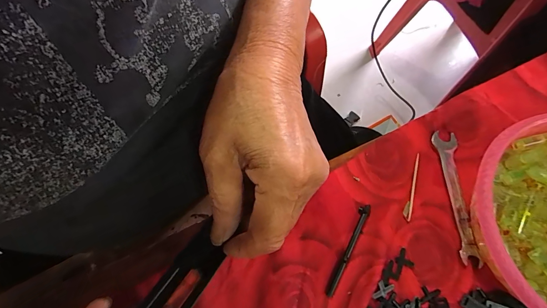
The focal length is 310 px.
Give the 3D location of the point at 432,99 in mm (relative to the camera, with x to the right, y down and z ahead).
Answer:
(439, -149, 860)

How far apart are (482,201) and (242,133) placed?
0.183 meters

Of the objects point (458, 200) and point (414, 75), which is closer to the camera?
point (458, 200)

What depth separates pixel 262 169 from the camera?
0.556ft

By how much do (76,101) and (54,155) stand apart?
3.4cm

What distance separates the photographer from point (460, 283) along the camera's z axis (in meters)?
0.249

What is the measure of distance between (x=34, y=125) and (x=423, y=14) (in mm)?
1059

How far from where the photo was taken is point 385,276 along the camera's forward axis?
9.95 inches

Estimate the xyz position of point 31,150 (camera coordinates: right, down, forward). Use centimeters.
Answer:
(-12.6, -0.2, 16.3)

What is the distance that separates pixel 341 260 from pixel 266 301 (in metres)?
0.068

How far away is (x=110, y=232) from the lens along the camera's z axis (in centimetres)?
26.0

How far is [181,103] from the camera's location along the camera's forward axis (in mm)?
221

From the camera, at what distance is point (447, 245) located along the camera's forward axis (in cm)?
26.1

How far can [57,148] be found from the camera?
0.552ft

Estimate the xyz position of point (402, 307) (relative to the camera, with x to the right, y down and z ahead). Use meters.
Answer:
(0.100, 0.119, 0.244)

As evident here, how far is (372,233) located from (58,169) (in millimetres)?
228

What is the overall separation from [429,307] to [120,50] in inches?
11.00

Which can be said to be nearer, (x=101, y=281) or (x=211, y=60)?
(x=211, y=60)

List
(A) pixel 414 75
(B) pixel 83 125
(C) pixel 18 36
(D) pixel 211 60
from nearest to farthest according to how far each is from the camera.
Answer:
1. (C) pixel 18 36
2. (B) pixel 83 125
3. (D) pixel 211 60
4. (A) pixel 414 75

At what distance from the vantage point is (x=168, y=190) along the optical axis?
0.246 metres

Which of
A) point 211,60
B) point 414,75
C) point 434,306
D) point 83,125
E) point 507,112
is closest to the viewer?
point 83,125

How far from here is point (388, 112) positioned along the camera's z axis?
0.873 meters

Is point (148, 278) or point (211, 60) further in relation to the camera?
point (148, 278)
